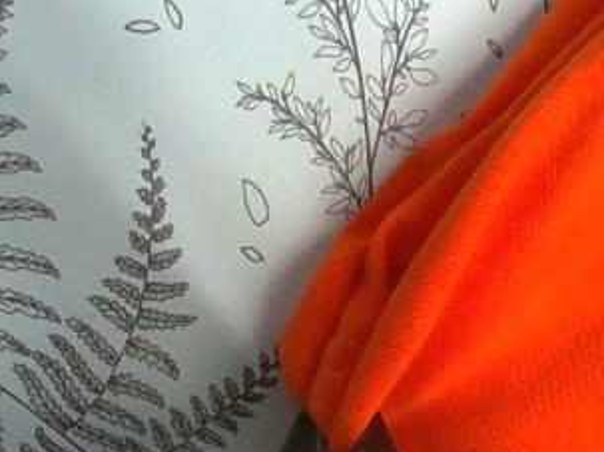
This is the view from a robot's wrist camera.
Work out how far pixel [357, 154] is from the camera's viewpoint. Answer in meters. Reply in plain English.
The camera is separated from pixel [357, 154] by 0.145 m.

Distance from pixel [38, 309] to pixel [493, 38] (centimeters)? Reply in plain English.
Going straight from pixel [493, 38] to pixel [38, 309] covers 9.5 cm.

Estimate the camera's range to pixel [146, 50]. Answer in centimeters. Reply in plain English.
Seen from the camera, pixel [146, 50] lies at a depth of 13.3 cm.

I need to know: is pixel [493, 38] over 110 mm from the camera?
Yes

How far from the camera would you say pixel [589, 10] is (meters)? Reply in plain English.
From the viewpoint of this photo, pixel [589, 10] is 0.146 m away.

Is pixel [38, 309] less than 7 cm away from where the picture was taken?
No

